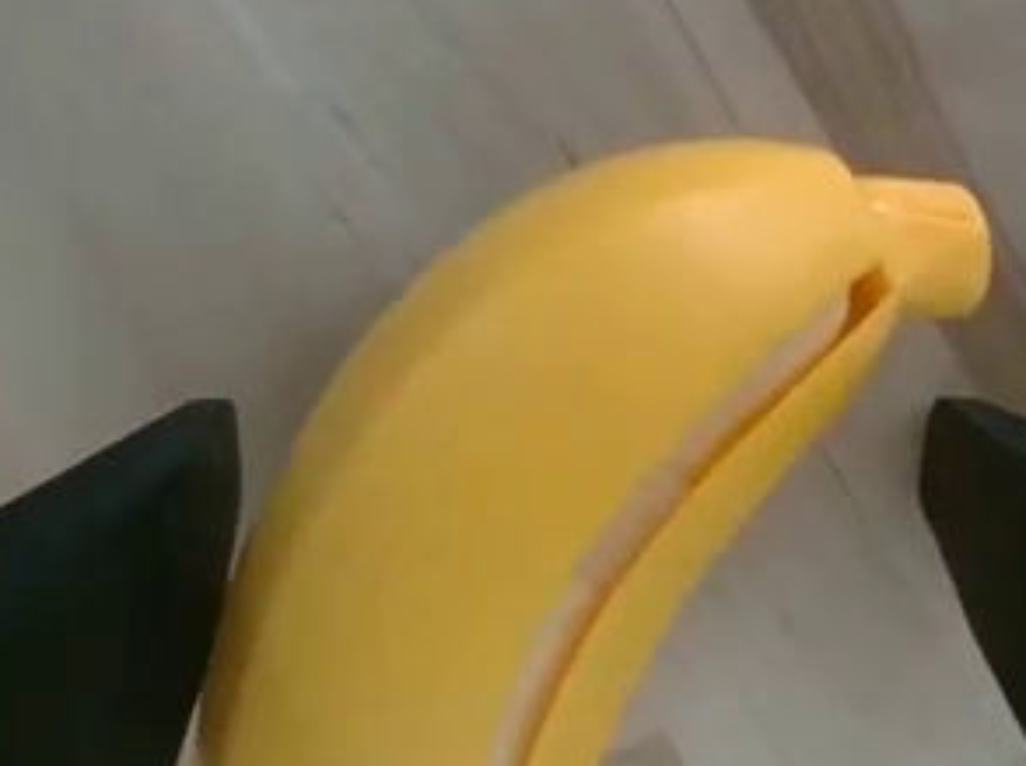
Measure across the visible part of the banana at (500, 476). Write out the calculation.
Real size ≈ 3.2 cm
Opposite edges: (345, 366), (677, 601)
Size in pixels = √((677 − 345)² + (601 − 366)²) = 407 px
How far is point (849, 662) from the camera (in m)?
0.109
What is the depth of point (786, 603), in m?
0.109
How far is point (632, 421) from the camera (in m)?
0.082
